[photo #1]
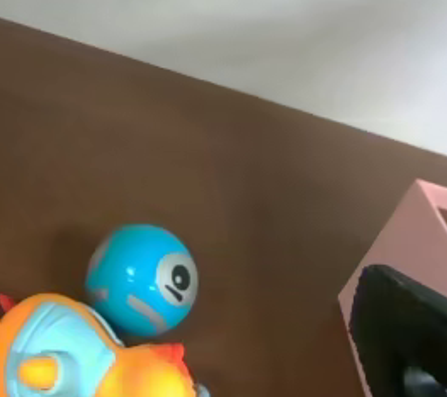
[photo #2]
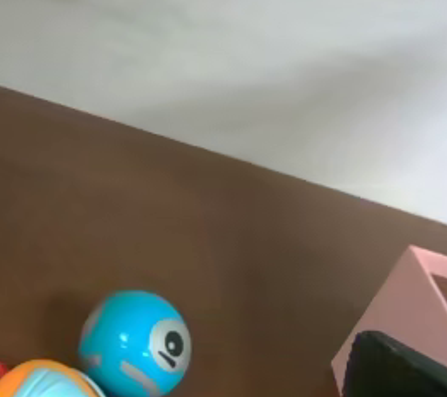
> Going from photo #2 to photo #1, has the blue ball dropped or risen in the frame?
Risen
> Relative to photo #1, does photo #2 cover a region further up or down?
Up
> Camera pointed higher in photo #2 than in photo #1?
Yes
